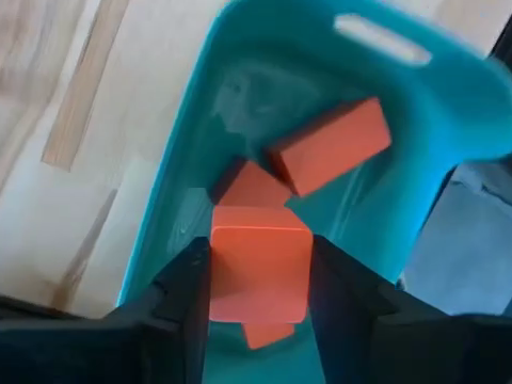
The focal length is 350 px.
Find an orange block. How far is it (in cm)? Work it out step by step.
Position in the image: (346, 138)
Opposite edges: (282, 175), (384, 117)
Span in the image = sqrt((384 - 282)^2 + (175 - 117)^2) = 117 px
Actual span: about 6.4 cm
Distance from the camera = focal length * actual span / span in the image = 350 * 6.4 / 117 = 19.1 cm
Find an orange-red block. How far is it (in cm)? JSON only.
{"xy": [262, 334], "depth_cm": 21.7}
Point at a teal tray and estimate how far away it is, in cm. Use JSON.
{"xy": [282, 67], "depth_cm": 19.9}
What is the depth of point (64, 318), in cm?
21.4
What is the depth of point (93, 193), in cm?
20.2
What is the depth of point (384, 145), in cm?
19.0
